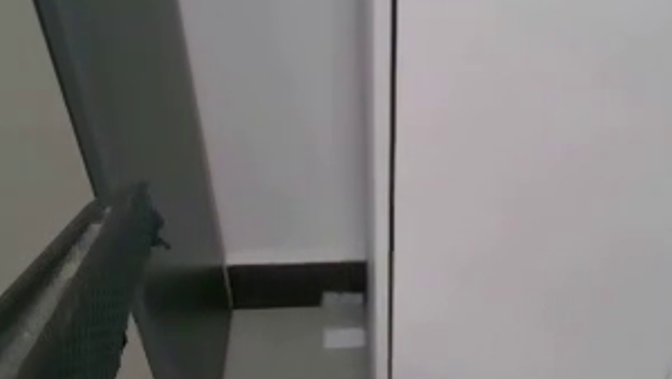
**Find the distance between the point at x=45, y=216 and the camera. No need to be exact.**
Somewhere near 502 mm.

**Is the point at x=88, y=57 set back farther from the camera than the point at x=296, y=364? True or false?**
False

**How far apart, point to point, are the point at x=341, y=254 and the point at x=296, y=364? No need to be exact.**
Just about 142 mm.

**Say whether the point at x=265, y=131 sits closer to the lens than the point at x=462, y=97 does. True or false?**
False

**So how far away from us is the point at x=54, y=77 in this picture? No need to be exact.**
Roughly 446 mm.

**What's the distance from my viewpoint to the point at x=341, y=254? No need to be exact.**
Roughly 887 mm from the viewpoint.

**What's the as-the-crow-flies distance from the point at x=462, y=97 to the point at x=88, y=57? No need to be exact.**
Approximately 231 mm.

